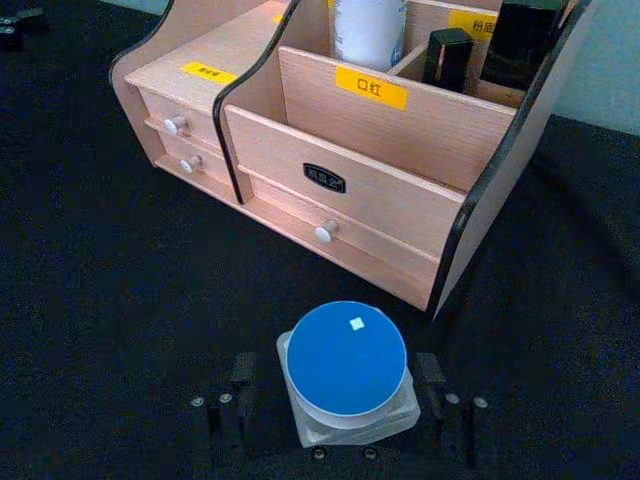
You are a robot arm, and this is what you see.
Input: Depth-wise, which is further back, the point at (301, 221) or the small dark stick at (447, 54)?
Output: the point at (301, 221)
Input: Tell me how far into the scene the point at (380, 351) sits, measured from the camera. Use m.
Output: 0.161 m
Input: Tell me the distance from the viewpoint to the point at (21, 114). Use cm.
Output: 43.2 cm
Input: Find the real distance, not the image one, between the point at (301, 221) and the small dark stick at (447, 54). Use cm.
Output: 14.4 cm
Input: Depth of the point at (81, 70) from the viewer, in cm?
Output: 49.2 cm
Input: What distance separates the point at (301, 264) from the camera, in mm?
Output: 277 mm
